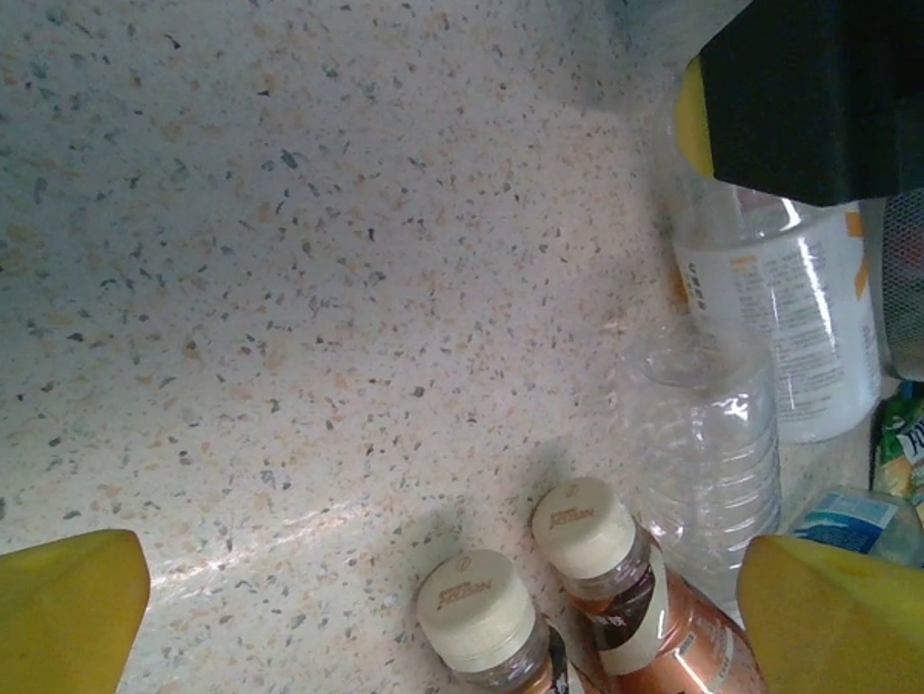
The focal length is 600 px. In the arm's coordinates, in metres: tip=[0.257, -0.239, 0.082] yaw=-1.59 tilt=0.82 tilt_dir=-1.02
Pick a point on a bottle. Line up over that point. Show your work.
Bottle: at (680, 659)
Spot straight below the gripper: (250, 472)
Error right in the image ≈ 0.135 m
Error up in the image ≈ -0.082 m
Image right, in the arm's axes = (cos(yaw), sin(yaw)) = (cos(-1.59), sin(-1.59)) = (-0.019, -1.000)
Image up, in the arm's axes = (-sin(yaw), cos(yaw)) = (1.000, -0.019)
Move = error right · image right + error up · image up = 0.135 · (-0.019, -1.000) + (-0.082) · (1.000, -0.019) = (-0.085, -0.133) m
Goal = tip + move = (0.257, -0.239) + (-0.085, -0.133) = (0.172, -0.372) m
Distance to move = √((-0.085)² + (-0.133)²) = 0.158 m
Lined up before moving (within 0.02 m)? 0.158 ≥ 0.02, so no
